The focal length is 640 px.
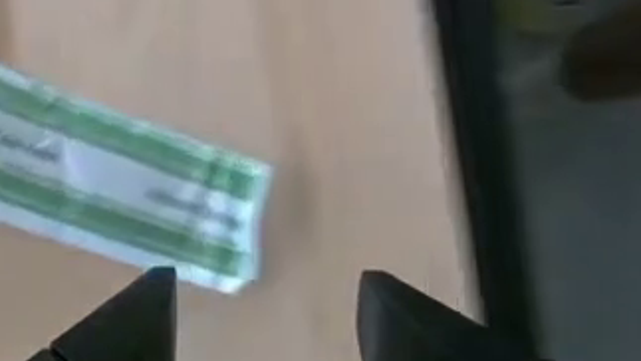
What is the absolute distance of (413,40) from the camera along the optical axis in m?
0.19

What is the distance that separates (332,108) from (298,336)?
6.3 centimetres

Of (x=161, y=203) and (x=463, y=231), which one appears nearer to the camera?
(x=161, y=203)

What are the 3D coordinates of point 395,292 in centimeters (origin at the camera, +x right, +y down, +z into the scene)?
(1.1, 1.7, 9.8)

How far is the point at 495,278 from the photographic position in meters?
0.20

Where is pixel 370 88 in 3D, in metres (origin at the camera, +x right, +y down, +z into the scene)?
(0.013, -0.026, 0.187)

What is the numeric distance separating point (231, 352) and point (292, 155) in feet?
0.18

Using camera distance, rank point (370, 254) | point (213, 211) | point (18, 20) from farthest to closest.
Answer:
point (370, 254), point (213, 211), point (18, 20)

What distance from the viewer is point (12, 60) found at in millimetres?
144

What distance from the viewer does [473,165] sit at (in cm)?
20.2

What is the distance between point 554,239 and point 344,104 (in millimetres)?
98

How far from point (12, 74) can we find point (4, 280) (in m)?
0.05

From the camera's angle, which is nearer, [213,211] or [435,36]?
[213,211]

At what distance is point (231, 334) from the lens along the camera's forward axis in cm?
16.6

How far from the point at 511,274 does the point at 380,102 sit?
68 millimetres

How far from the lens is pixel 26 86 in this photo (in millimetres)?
145

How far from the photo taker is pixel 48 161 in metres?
0.15

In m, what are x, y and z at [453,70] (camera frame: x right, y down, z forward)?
(0.038, -0.032, 0.201)

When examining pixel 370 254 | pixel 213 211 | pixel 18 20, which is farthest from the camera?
pixel 370 254

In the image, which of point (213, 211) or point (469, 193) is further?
point (469, 193)

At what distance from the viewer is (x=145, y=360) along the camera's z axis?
75 mm

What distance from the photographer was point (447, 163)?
0.650ft
